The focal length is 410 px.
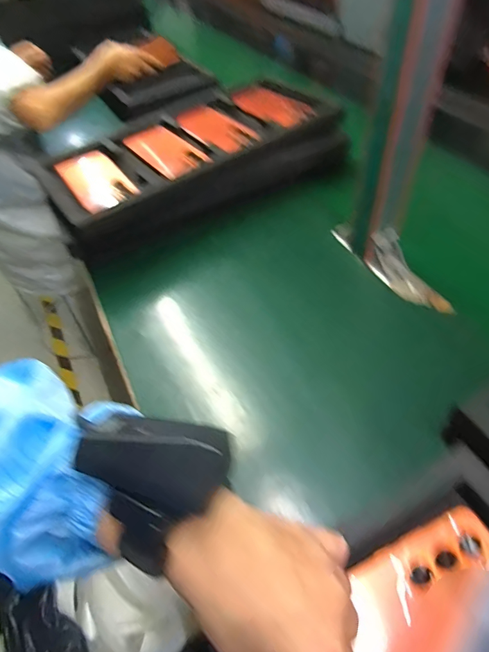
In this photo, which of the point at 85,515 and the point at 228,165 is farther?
the point at 228,165

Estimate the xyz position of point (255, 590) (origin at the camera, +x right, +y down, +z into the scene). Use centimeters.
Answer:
(0.5, 12.7, 19.6)

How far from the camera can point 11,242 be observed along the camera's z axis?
1045 millimetres

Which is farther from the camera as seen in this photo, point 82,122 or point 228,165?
point 82,122

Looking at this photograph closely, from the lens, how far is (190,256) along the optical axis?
27.62 inches

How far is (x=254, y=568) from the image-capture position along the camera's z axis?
199mm

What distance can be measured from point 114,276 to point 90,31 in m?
0.98

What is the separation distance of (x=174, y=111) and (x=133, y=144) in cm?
13.2

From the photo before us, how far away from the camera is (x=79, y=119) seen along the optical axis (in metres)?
0.93

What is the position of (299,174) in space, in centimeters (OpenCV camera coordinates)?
(9.1, -25.0, 67.4)

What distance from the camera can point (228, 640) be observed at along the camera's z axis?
195 mm

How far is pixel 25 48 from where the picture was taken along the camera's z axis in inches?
41.85

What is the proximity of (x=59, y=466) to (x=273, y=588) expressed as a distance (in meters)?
0.12

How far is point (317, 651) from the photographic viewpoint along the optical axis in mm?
190

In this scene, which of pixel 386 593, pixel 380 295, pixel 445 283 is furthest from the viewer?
pixel 445 283

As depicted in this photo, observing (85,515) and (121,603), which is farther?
(121,603)

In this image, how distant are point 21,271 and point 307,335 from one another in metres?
0.81

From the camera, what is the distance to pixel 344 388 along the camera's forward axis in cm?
98.4

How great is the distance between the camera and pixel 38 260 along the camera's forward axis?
1.11 metres

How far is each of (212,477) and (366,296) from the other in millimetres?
785

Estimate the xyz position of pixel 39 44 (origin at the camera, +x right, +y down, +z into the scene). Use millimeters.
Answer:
(-560, -768, 1112)

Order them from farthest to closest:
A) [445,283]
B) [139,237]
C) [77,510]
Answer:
[445,283] > [139,237] > [77,510]

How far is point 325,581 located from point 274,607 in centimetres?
2.9
